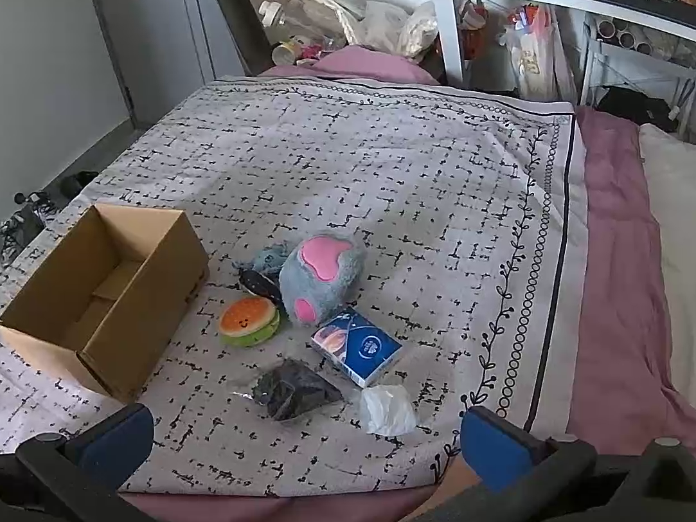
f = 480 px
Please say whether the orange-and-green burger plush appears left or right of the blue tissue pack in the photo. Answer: Left
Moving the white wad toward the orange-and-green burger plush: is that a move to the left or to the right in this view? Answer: Left
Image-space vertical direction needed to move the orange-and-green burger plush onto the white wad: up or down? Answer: Down
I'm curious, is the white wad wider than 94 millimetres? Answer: No
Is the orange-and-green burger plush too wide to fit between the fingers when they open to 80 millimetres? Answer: No
